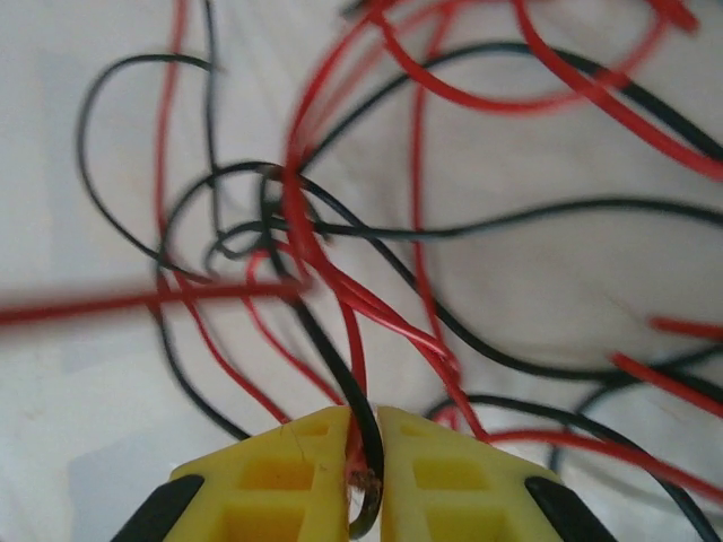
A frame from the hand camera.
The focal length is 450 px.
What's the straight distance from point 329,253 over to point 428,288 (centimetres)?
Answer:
4 cm.
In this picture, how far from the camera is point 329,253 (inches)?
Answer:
6 in.
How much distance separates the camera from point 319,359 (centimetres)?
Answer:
17 cm.
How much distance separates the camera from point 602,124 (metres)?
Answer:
0.11 m.
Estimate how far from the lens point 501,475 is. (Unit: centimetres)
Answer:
6 cm.
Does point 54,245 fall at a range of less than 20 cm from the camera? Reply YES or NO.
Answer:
NO.
